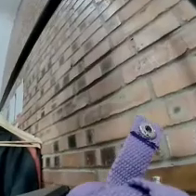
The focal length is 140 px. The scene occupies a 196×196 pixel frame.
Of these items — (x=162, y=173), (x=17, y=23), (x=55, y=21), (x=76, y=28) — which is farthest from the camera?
(x=17, y=23)

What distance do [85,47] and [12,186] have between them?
25.43 inches

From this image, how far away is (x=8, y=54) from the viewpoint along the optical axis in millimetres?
2179

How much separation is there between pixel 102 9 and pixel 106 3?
1.11 inches

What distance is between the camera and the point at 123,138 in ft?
1.079

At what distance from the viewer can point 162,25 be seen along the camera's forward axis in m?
0.316

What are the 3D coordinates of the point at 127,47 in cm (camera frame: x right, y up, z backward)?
(8.2, 13.8, -37.8)

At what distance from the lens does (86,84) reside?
0.466 metres

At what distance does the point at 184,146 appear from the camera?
0.235m

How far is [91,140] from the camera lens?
15.69 inches

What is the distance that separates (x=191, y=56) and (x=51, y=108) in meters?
0.542

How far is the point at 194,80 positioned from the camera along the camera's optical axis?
24.9 centimetres

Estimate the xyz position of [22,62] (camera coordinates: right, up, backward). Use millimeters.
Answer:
(-222, 112, -381)

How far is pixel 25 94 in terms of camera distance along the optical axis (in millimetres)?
939

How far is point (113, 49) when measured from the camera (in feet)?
1.351

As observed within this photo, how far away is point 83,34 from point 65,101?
0.276m

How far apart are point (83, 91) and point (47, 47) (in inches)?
19.53

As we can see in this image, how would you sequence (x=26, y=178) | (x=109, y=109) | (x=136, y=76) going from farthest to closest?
(x=26, y=178)
(x=109, y=109)
(x=136, y=76)

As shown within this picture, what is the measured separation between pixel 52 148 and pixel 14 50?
6.095 ft

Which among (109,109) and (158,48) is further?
(109,109)

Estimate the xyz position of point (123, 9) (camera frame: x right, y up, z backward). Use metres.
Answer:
(0.085, 0.276, -0.416)

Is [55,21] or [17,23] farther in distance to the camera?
[17,23]

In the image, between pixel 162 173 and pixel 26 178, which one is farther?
pixel 26 178
